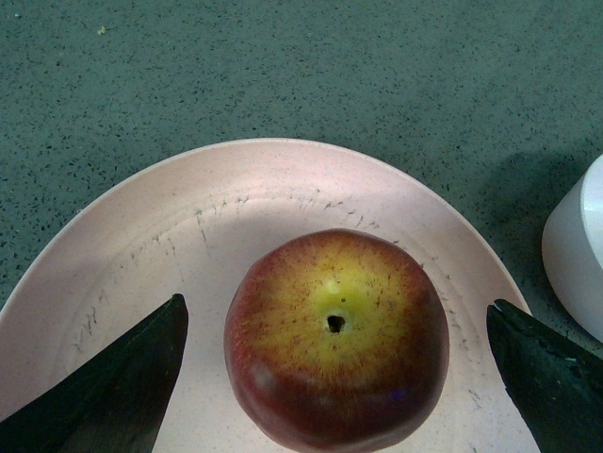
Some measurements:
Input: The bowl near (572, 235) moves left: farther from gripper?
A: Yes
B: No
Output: B
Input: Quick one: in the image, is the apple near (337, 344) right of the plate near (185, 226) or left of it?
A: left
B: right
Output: B
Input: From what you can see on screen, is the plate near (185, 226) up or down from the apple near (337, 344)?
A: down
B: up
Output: B
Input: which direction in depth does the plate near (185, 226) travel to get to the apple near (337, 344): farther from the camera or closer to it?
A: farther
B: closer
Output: B
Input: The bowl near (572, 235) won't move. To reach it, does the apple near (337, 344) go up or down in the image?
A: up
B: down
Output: A
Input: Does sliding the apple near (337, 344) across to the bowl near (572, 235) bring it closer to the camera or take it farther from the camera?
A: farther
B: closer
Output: A
